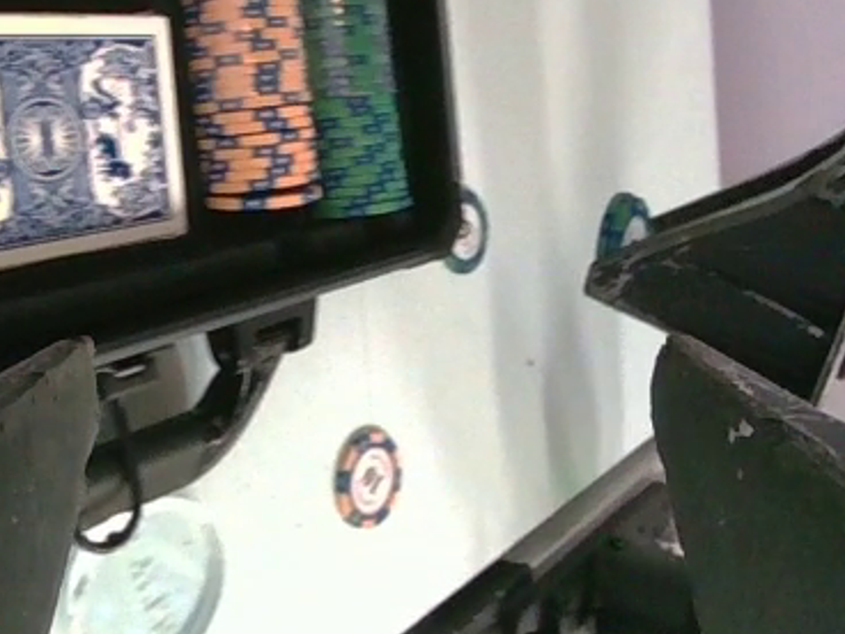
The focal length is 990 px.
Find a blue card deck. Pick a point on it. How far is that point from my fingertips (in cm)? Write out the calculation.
Where the fingertips would meet: pixel (368, 367), depth ≈ 14.9 cm
Blue card deck: pixel (17, 99), depth ≈ 25.5 cm
Ahead = object depth − fingertip depth = 25.5 − 14.9 = 10.6 cm
Right of the fingertips ≈ -9.2 cm
Down from the fingertips ≈ -5.5 cm
Total distance = √(ahead² + right² + down²) = √(10.6² + (-9.2)² + (-5.5)²) = 15.1 cm
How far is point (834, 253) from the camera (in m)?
0.276
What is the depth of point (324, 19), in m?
0.333
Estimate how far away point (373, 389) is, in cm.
41.7
